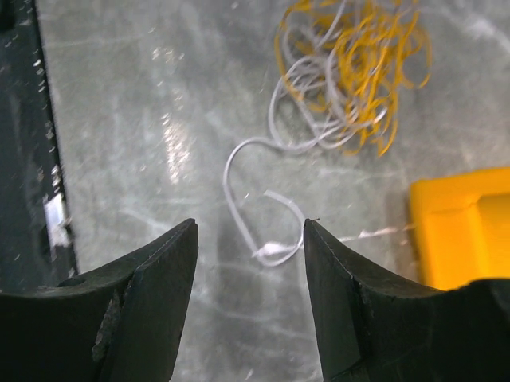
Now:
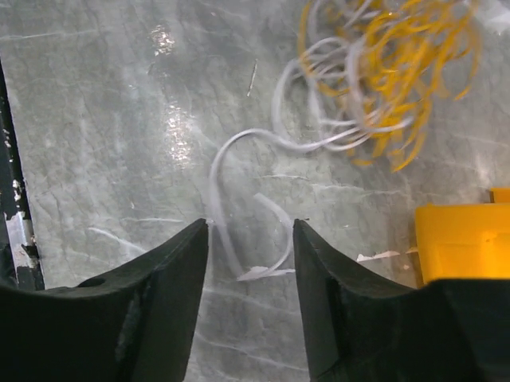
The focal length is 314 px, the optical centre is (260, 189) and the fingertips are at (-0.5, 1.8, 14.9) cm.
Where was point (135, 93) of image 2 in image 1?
[162, 90]
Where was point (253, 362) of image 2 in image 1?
[268, 332]
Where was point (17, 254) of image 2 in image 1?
[53, 234]
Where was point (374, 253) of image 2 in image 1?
[375, 229]
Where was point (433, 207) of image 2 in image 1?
[424, 181]
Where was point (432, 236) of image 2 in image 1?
[425, 206]
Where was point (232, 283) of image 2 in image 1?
[247, 259]
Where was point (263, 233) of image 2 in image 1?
[275, 213]
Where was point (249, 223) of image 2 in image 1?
[263, 203]
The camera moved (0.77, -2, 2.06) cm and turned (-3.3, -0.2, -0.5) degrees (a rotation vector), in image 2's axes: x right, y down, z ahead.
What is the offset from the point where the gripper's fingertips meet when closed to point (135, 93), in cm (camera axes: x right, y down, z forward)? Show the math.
Same point in image 1: (162, 90)
Lens distortion: small
Without the rotation = (162, 90) rotated by (3.3, 0.2, 0.5) degrees = (162, 69)
Shift in x = 162 - 135 = 27 px
Pixels from centre = 162 - 260 = -98 px
Depth = (focal length * move right - pixels from centre * move ahead) / shift = (314 * 0.77 - (-98) * 2.06) / 27 = (241.78 - (-201.88)) / 27 = 443.66 / 27 = 16.4 cm
Right of the camera = (x - centre x) * depth / focal length = (135 - 260) * 16.4 / 314 = -6.5 cm
Down from the camera = (y - centre y) * depth / focal length = (93 - 189) * 16.4 / 314 = -5.0 cm
From the fingertips = (right, down, depth) - fingertips = (-6.5, -5.0, 16.4) - (-0.5, 1.8, 14.9) = (-6.0, -6.8, 1.5) cm
If I closed now, would that point be between the fingertips? no
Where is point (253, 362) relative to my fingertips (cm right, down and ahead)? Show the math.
Same point in image 1: (268, 332)
Lens distortion: small
Without the rotation = (268, 332) rotated by (3.3, 0.2, 0.5) degrees = (268, 311)
Shift in y = 311 - 362 = -51 px
Pixels from centre = 311 - 189 = 122 px
Depth = (focal length * move down - pixels from centre * move ahead) / shift = (314 * (-2) - 122 * 2.06) / (-51) = (-628 - 251.32) / (-51) = -879.32 / (-51) = 17.2 cm
Right of the camera = (x - centre x) * depth / focal length = (253 - 260) * 17.2 / 314 = -0.4 cm
Down from the camera = (y - centre y) * depth / focal length = (362 - 189) * 17.2 / 314 = 9.5 cm
From the fingertips = (right, down, depth) - fingertips = (-0.4, 9.5, 17.2) - (-0.5, 1.8, 14.9) = (0.1, 7.7, 2.3) cm
If I closed now, would that point be between the fingertips? no
